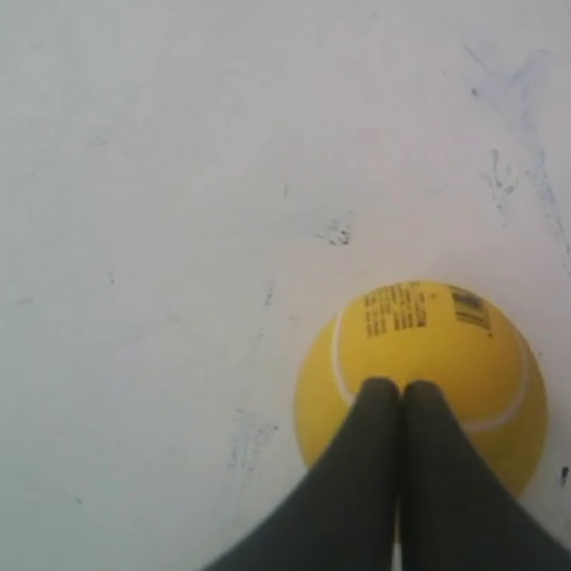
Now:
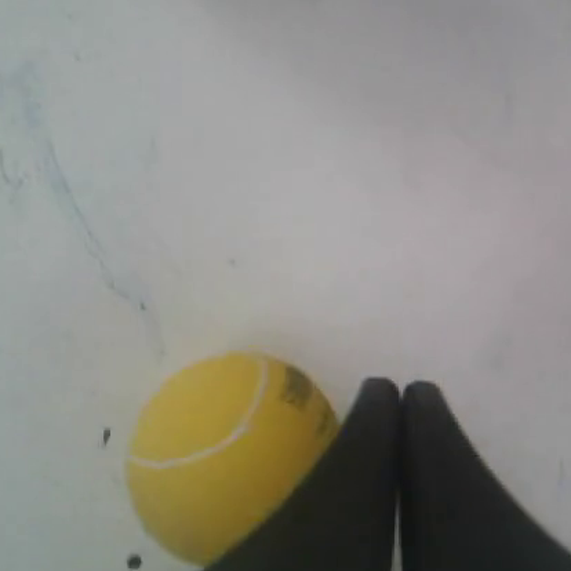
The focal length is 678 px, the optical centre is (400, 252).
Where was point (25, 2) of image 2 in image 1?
out of view
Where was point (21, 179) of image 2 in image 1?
[511, 185]
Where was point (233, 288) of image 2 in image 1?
out of view
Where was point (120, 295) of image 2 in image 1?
out of view
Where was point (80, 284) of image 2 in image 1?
[555, 303]
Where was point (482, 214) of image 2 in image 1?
out of view
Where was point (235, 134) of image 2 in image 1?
out of view
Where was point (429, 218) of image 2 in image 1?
out of view
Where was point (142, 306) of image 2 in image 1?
out of view
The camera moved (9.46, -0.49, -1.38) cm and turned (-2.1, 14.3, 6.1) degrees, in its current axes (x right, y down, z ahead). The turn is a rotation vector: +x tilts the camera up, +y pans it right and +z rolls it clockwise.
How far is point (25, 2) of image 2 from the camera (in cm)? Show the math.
Match in image 1: out of view, so can't triangulate
Estimated depth ≈ 20.8 cm
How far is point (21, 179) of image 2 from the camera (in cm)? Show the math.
Match in image 1: (511, 185)
Lens distortion: small
Without the rotation = (511, 185) rotated by (2.1, -14.3, -6.1) degrees = (332, 158)
Disparity in x = 332 - 21 = 311 px
Pixels from centre = 332 - 400 = -68 px
Depth = (focal length × move right - pixels from centre × move ahead) / disparity = (678 × 9.46 - (-68) × (-1.38)) / 311 = (6413.88 - 93.84) / 311 = 6320.04 / 311 = 20.3 cm
